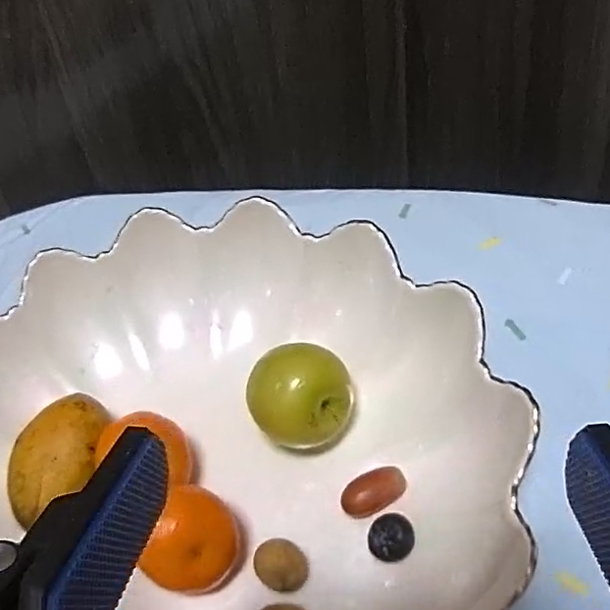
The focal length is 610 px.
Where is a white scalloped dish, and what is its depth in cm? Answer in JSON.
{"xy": [434, 356], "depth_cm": 27.0}
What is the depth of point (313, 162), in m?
0.64
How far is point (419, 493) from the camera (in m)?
0.25
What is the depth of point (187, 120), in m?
0.53
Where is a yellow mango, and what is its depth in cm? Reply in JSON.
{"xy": [53, 451], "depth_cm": 24.2}
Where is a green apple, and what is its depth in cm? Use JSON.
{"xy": [301, 396], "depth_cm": 25.7}
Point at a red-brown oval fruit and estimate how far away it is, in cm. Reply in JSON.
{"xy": [372, 491], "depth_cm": 25.1}
